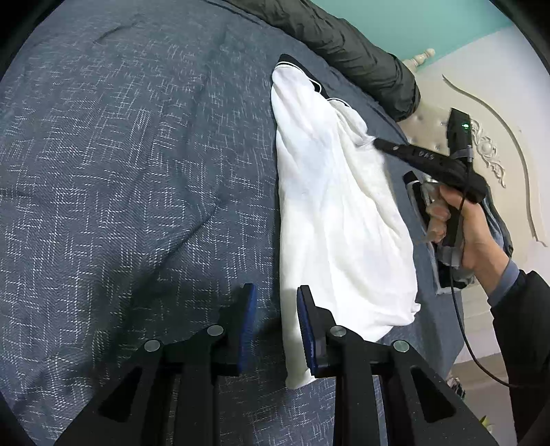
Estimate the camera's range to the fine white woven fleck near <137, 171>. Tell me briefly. It's roughly 10.5 cm from the lens.
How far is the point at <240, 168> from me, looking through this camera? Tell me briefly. It's roughly 16.2 cm from the lens.
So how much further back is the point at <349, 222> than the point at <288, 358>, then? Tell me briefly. 9.2 cm farther.
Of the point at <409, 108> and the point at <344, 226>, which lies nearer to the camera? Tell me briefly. The closer one is the point at <344, 226>.
